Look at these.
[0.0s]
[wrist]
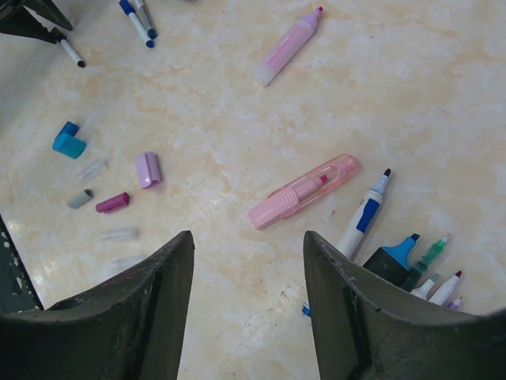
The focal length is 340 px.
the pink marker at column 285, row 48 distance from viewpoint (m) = 0.359
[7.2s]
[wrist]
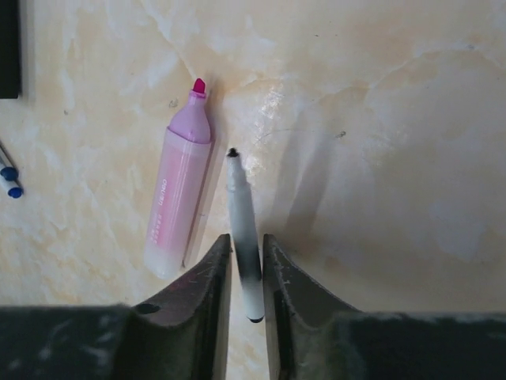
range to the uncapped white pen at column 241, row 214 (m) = 0.122
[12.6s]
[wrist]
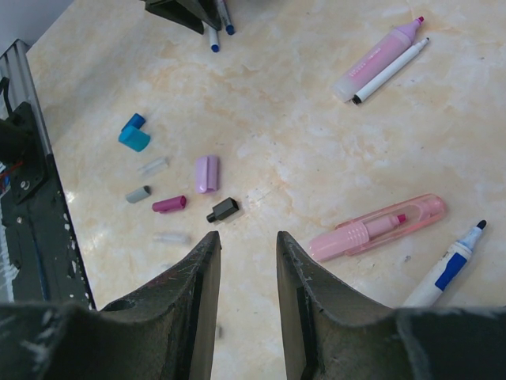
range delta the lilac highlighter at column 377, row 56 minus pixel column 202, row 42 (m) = -0.138
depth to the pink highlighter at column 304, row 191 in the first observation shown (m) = 0.305
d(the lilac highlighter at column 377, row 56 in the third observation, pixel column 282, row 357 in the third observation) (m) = 0.279
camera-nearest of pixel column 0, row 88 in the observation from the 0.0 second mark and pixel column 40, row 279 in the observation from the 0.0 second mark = pixel column 40, row 279 in the observation from the 0.0 second mark
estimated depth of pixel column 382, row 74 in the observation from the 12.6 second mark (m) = 0.311
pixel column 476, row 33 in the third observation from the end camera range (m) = 0.300
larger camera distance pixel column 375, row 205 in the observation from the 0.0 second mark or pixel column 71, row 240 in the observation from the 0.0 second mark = pixel column 71, row 240 in the observation from the 0.0 second mark
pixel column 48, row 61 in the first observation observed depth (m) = 0.526
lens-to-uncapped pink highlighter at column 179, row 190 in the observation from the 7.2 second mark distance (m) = 0.160
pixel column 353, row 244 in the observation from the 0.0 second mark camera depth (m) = 0.277
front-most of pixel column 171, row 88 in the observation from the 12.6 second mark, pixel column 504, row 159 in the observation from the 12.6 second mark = pixel column 504, row 159 in the observation from the 12.6 second mark
